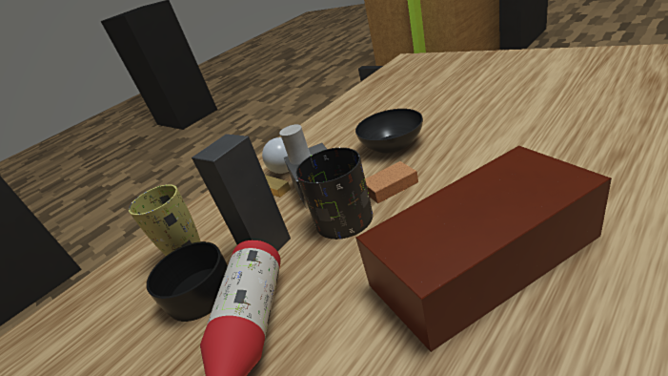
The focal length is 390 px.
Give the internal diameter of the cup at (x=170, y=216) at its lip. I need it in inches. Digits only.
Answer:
2.6
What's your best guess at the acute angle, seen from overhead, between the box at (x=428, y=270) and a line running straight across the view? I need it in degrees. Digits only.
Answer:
28
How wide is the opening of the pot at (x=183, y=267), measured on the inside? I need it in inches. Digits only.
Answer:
3.7
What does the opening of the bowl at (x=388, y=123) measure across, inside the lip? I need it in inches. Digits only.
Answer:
4.6
